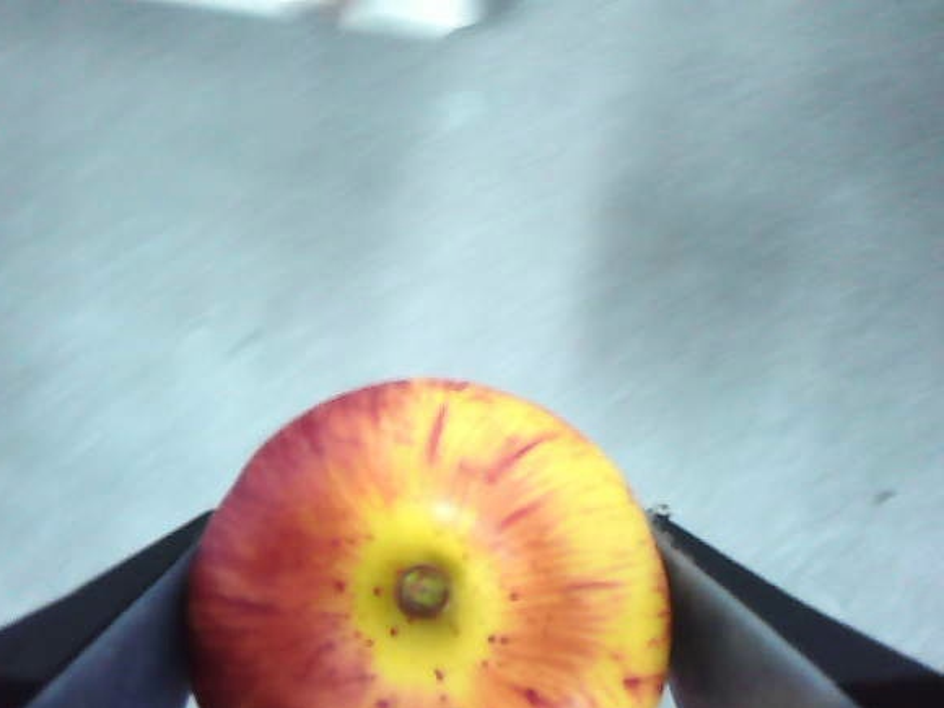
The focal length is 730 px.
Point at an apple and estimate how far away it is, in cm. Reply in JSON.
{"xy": [428, 552], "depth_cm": 9.1}
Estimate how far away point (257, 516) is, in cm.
9.6
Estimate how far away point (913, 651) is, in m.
0.262
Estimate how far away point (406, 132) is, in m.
0.294
